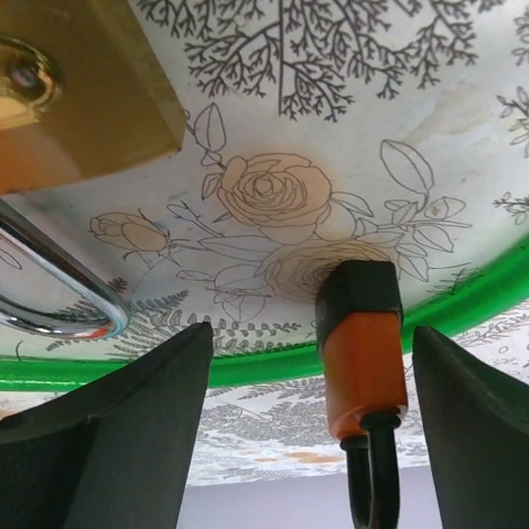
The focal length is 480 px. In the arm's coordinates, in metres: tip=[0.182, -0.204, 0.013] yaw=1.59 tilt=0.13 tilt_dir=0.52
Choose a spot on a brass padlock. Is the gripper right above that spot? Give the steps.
Brass padlock: at (13, 98)
Going straight down, the gripper lands at: (312, 329)
Error right in the image ≈ -0.040 m
Error up in the image ≈ 0.095 m
Image right, in the arm's axes = (cos(yaw), sin(yaw)) = (cos(1.59), sin(1.59)) = (-0.019, 1.000)
Image up, in the arm's axes = (-sin(yaw), cos(yaw)) = (-1.000, -0.019)
Move = error right × image right + error up × image up = -0.040 × (-0.019, 1.000) + 0.095 × (-1.000, -0.019) = (-0.094, -0.042) m
Target = tip + move = (0.182, -0.204) + (-0.094, -0.042) = (0.088, -0.246) m
Length of the move = √((-0.094)² + (-0.042)²) = 0.103 m
Lined up (within 0.02 m)? 0.103 ≥ 0.02, so no
